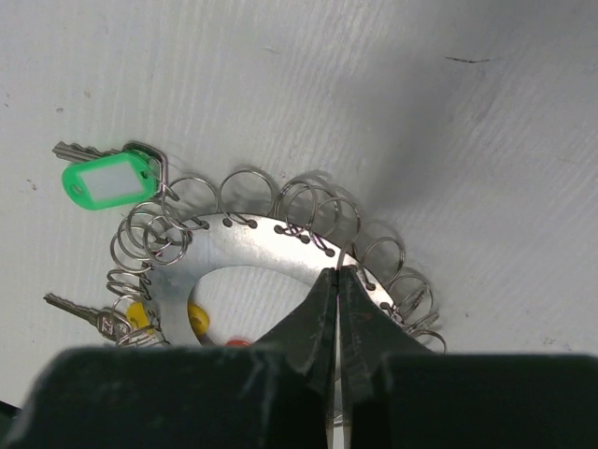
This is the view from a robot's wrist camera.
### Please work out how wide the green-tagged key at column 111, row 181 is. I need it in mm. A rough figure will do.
22

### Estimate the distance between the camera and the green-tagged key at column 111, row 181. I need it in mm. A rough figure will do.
177

